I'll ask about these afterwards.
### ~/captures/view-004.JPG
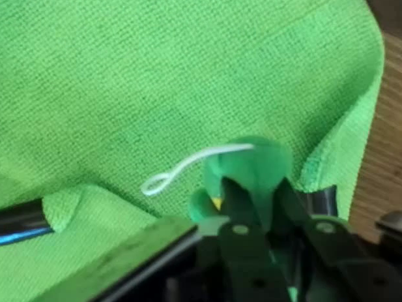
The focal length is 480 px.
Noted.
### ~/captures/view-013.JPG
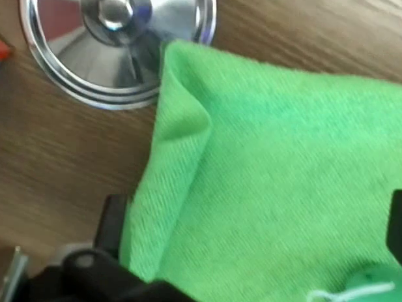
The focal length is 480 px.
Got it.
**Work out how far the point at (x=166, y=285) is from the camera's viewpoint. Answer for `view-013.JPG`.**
Around 100 mm.

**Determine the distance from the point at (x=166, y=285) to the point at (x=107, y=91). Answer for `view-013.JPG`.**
Straight line: 168 mm.

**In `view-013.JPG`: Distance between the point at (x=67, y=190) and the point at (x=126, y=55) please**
Roughly 83 mm in a straight line.

